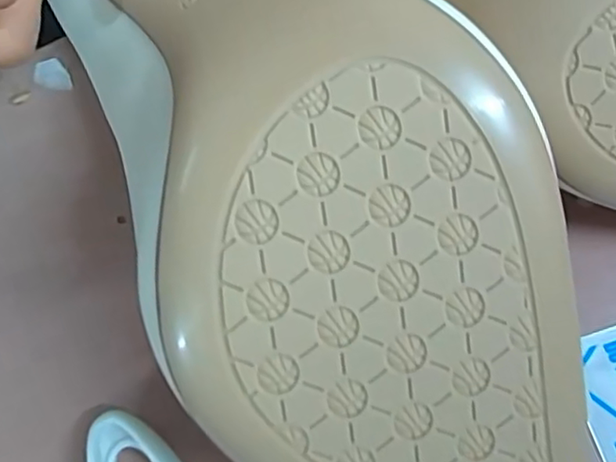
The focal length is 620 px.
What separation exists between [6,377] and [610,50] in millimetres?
162

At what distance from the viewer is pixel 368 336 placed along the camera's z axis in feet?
0.330

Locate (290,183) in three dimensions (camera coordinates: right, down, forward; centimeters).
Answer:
(-0.3, -0.7, 9.6)

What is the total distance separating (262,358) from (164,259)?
0.072ft

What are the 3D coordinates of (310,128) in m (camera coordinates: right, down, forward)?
(0.000, -0.016, 0.096)

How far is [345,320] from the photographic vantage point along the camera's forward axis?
0.328 feet

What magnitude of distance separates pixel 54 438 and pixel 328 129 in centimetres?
11.5

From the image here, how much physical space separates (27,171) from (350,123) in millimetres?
122

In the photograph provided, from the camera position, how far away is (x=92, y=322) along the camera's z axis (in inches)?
6.68

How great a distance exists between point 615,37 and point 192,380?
0.097 m

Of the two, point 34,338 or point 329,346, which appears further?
point 34,338

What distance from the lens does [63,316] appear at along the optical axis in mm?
170

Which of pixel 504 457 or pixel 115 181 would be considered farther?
pixel 115 181

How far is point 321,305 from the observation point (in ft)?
0.326

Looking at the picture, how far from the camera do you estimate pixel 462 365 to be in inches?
4.06

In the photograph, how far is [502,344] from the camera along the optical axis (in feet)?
0.338

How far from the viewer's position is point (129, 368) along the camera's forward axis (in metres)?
0.165

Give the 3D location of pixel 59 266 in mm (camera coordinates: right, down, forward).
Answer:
(-68, 10, 174)

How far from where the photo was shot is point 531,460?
0.109 m

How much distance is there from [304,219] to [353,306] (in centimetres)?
1.6
